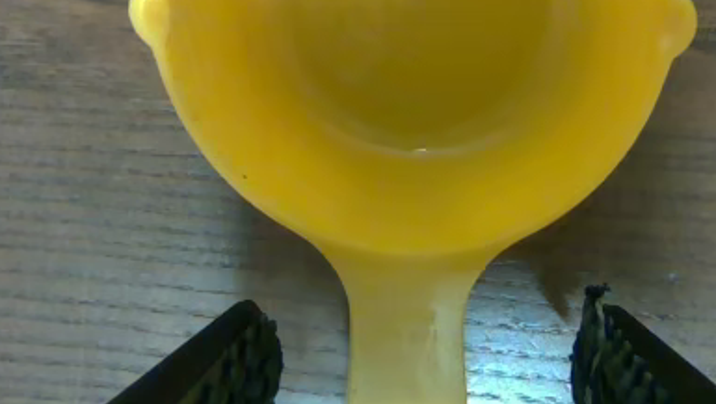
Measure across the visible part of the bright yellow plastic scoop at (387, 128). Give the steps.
Real size ≈ 5.8 cm
Opposite edges: (186, 128), (640, 128)
Size in the image = 640 - 186 = 454 px
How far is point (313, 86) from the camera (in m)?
0.101
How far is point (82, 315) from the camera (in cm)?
11.1
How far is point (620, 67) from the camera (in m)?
0.084
